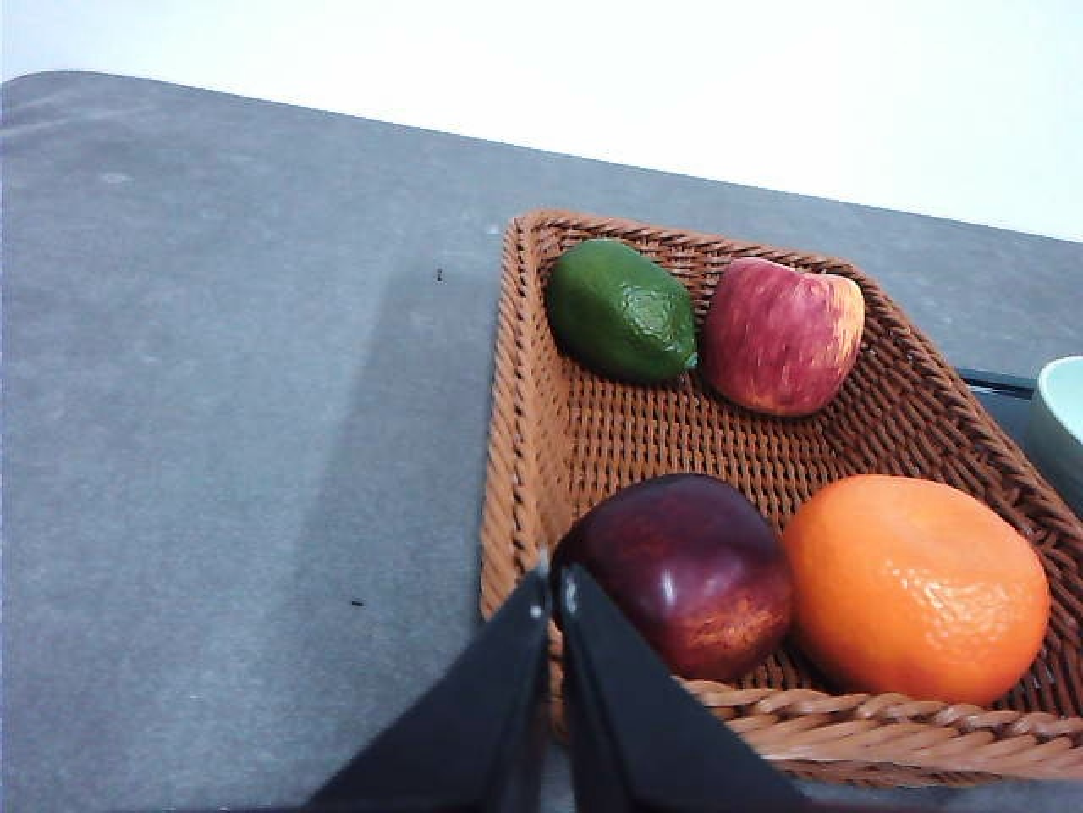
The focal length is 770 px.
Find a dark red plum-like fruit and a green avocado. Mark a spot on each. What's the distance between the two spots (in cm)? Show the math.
Dark red plum-like fruit: pixel (686, 573), depth ≈ 20.1 cm
Green avocado: pixel (620, 310), depth ≈ 34.7 cm
Gap across the image ≈ 8.7 cm
Depth gap = 34.7 - 20.1 = 14.6 cm
Distance = √(gap across the image² + depth gap²) = √(8.7² + 14.6²) = 17.0 cm
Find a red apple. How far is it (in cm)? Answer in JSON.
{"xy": [780, 334], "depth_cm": 33.4}
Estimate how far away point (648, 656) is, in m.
0.096
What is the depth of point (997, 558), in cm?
22.0
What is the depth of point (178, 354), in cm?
34.9
